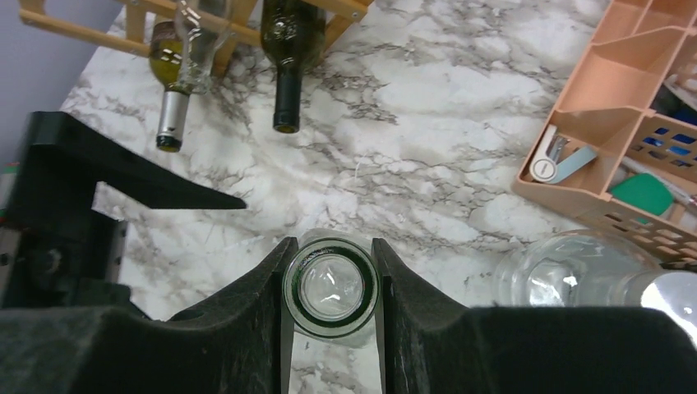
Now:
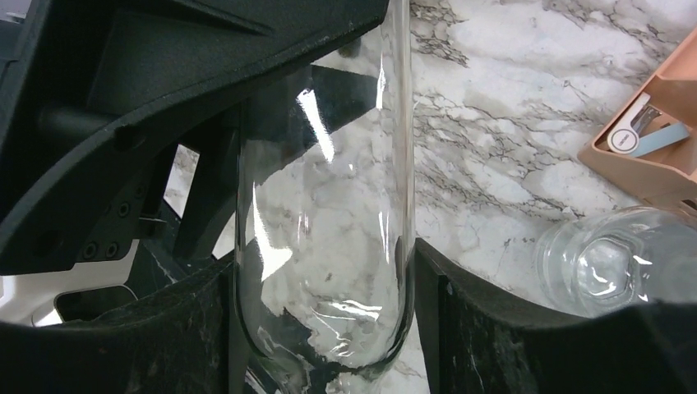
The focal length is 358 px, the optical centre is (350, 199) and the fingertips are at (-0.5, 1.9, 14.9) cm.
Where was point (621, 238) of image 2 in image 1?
[557, 260]
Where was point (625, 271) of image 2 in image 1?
[564, 290]
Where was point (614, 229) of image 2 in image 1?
[548, 254]
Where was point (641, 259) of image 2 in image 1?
[573, 282]
